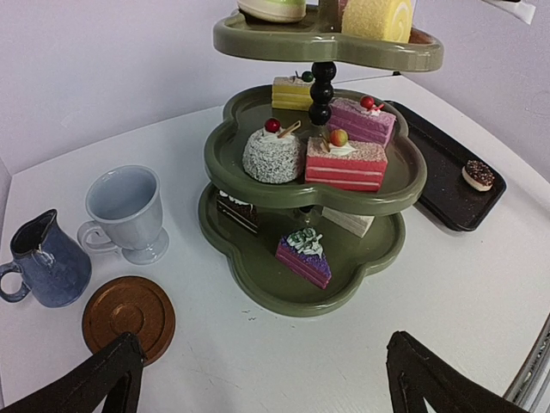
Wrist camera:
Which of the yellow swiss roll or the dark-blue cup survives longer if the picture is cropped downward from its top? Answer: The dark-blue cup
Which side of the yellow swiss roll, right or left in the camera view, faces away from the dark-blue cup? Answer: Right
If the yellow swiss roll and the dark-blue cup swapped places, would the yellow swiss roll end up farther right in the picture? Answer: No
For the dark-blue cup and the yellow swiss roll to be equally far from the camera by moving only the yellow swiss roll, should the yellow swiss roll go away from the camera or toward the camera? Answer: Away from the camera
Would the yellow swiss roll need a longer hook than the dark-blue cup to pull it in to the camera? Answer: No
